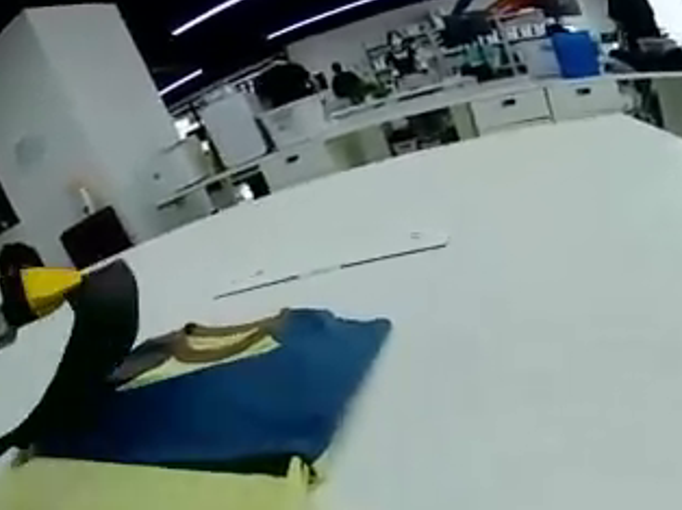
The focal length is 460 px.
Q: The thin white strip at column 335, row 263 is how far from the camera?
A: 0.52 m
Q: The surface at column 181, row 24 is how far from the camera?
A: 4.18 m
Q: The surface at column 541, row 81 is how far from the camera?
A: 2.13 m
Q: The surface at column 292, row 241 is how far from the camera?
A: 0.66 m
